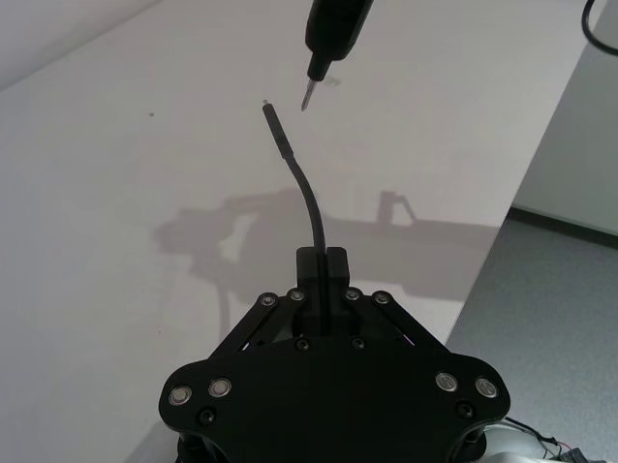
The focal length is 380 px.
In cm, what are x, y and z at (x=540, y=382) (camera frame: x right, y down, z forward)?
(54.7, 35.7, 89.3)

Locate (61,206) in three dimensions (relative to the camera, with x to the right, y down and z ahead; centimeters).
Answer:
(-22.0, -2.2, 33.5)

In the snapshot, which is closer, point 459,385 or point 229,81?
point 459,385

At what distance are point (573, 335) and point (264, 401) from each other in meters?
1.108

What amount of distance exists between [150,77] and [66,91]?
0.095 m

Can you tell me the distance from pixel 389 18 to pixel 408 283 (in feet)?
1.247

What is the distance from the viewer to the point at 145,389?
251mm

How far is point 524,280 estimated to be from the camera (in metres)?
1.040

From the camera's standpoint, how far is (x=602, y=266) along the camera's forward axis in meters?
1.049

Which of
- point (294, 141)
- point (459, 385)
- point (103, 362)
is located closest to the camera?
point (459, 385)

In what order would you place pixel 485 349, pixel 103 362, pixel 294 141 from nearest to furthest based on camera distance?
pixel 103 362 → pixel 294 141 → pixel 485 349

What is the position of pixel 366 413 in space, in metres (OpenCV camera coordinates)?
(0.015, 0.046, 0.096)

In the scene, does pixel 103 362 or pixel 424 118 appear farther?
pixel 424 118

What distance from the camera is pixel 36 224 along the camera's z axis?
0.325 m

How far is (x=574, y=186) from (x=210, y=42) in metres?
0.982

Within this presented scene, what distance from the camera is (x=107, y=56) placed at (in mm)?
467

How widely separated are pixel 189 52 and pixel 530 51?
405 millimetres

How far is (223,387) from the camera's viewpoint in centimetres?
10.3

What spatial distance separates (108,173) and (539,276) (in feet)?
3.565

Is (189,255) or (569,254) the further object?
(569,254)

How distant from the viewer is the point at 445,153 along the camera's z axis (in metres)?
0.347

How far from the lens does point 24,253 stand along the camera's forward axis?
31.1cm

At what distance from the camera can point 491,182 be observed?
32.4cm
